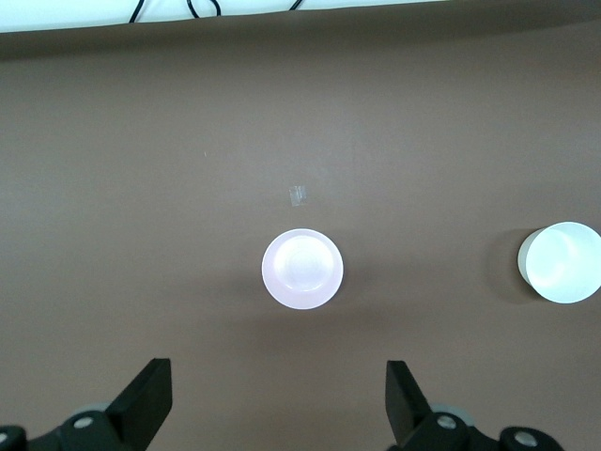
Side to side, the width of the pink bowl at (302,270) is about 12.4 centimetres.
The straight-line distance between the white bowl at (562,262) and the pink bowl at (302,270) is 40.1 centimetres.
